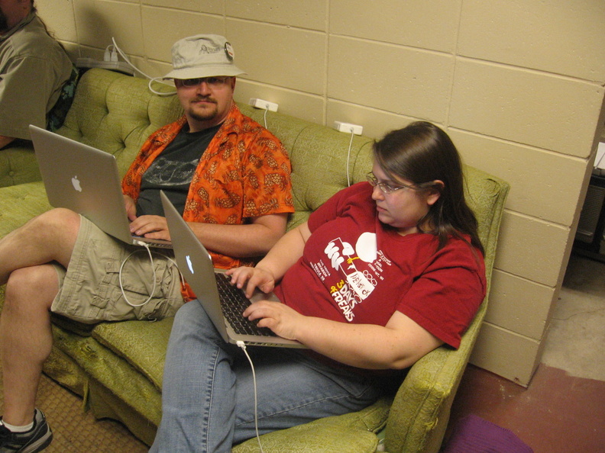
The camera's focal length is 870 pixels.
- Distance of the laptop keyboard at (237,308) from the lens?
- About 7.5 feet.
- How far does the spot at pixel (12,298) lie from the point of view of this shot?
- About 8.2 feet.
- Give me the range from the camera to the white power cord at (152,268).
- About 8.5 feet.
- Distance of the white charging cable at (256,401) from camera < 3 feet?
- No.
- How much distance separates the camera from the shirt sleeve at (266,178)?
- About 8.7 feet.
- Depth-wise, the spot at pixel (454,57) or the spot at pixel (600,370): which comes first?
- The spot at pixel (454,57).
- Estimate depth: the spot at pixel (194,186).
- About 8.8 feet.
